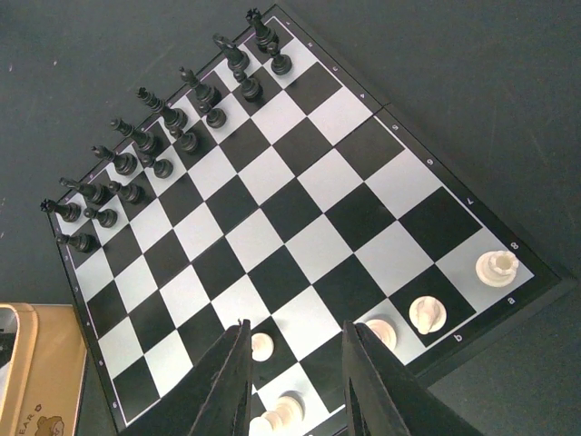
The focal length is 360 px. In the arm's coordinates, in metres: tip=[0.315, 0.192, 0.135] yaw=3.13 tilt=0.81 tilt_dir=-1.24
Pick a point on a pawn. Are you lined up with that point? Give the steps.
Pawn: pixel (105, 217)
Spot straight below the gripper: (363, 336)
Error right in the image: about -0.197 m
Error up in the image: about 0.088 m
Image right, in the arm's axes = (cos(yaw), sin(yaw)) = (cos(3.13), sin(3.13)) = (-1.000, 0.012)
Image up, in the arm's axes = (-sin(yaw), cos(yaw)) = (-0.012, -1.000)
Move = error right * image right + error up * image up = -0.197 * (-1.000, 0.012) + 0.088 * (-0.012, -1.000) = (0.196, -0.090) m
Target = tip + move = (0.315, 0.192) + (0.196, -0.090) = (0.511, 0.102) m
Distance to move = sqrt(0.196^2 + (-0.090)^2) = 0.216 m
Lined up (within 0.02 m)? 0.216 >= 0.02, so no
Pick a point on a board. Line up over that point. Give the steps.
Board: pixel (311, 217)
Spot straight below the gripper: (363, 336)
Error right in the image: about -0.028 m
Error up in the image: about 0.071 m
Image right, in the arm's axes = (cos(yaw), sin(yaw)) = (cos(3.13), sin(3.13)) = (-1.000, 0.012)
Image up, in the arm's axes = (-sin(yaw), cos(yaw)) = (-0.012, -1.000)
Move = error right * image right + error up * image up = -0.028 * (-1.000, 0.012) + 0.071 * (-0.012, -1.000) = (0.027, -0.071) m
Target = tip + move = (0.315, 0.192) + (0.027, -0.071) = (0.342, 0.121) m
Distance to move = sqrt(0.027^2 + (-0.071)^2) = 0.076 m
Already lined up (within 0.02 m)? 0.076 >= 0.02, so no
